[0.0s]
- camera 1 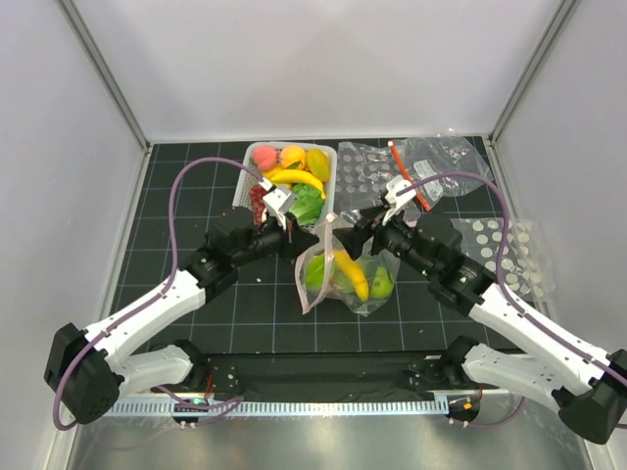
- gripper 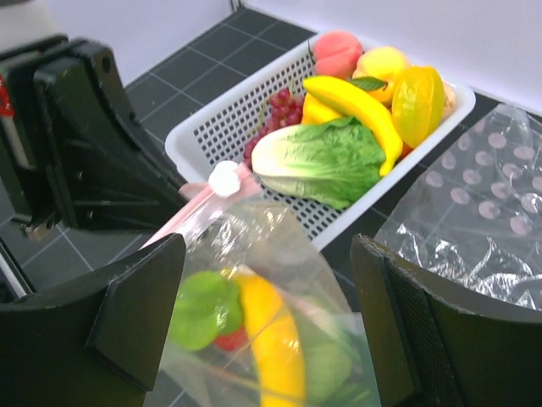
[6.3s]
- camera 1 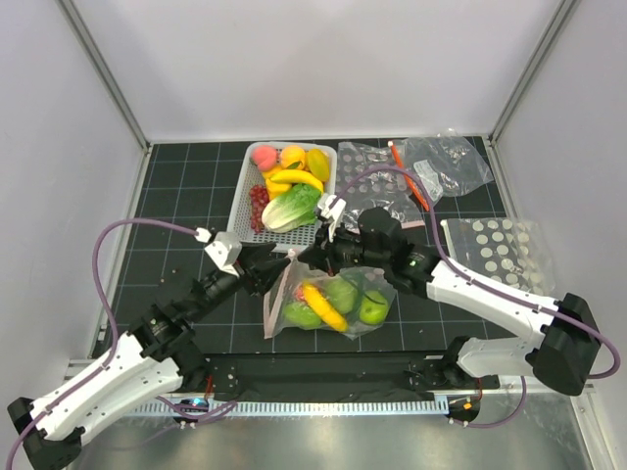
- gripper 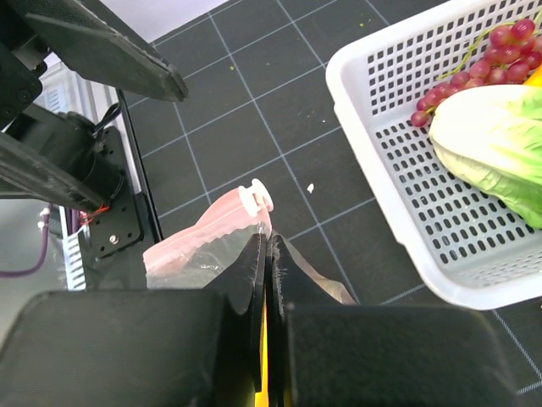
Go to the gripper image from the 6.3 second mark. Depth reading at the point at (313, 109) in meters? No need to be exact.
about 0.43 m
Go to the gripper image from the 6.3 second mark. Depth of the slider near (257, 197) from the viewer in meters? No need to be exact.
about 0.14 m
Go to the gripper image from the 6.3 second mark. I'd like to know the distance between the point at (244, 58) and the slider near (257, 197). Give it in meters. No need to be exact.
about 0.42 m
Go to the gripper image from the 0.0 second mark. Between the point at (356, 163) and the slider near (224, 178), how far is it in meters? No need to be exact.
about 0.28 m
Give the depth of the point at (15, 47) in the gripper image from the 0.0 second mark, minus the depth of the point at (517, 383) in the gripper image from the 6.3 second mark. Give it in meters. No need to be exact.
-0.13 m
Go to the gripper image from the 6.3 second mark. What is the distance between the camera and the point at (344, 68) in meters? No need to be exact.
about 0.32 m
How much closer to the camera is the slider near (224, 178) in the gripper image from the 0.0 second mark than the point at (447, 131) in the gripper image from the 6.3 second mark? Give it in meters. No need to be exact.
0.15 m
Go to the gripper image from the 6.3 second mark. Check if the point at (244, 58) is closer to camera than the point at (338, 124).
nope
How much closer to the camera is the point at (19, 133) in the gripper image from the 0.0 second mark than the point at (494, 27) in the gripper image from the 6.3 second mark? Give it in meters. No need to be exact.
0.18 m
